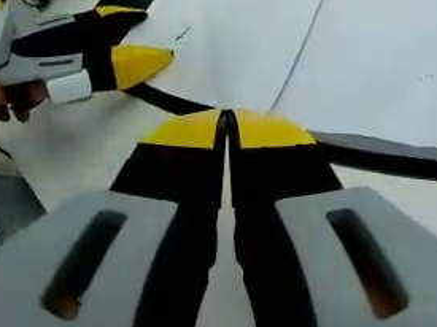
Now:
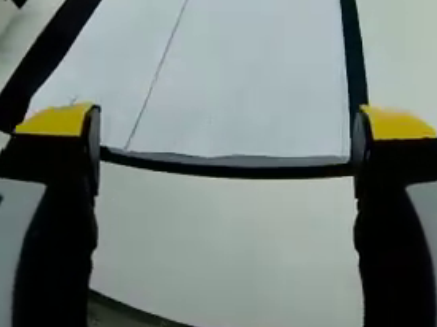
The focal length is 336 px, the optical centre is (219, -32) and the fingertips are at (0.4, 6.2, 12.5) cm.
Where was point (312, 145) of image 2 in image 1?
out of view
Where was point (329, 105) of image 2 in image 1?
out of view
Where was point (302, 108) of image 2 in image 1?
out of view
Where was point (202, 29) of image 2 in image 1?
out of view
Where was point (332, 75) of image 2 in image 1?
out of view
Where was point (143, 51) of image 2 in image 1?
out of view
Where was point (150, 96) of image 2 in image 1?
[315, 23]
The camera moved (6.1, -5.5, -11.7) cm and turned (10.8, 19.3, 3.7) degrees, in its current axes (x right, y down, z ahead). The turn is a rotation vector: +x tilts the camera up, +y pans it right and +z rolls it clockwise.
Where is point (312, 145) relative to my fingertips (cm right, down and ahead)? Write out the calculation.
Match in image 1: out of view, so can't triangulate
Depth ≈ 20.9 cm
Right of the camera ≈ 6.6 cm
Down from the camera ≈ 12.6 cm
From the fingertips = (right, down, depth) - fingertips = (6.6, 12.6, 20.9) - (0.4, 6.2, 12.5) = (6.2, 6.4, 8.4) cm
Is that point where the fingertips would close? no
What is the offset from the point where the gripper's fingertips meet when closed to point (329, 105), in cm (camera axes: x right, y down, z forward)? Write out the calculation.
Match in image 1: out of view, so can't triangulate
Depth ≈ 23.1 cm
Right of the camera ≈ 8.4 cm
Down from the camera ≈ 10.4 cm
From the fingertips = (right, down, depth) - fingertips = (8.4, 10.4, 23.1) - (0.4, 6.2, 12.5) = (8.0, 4.2, 10.6) cm
Is that point where the fingertips would close? no
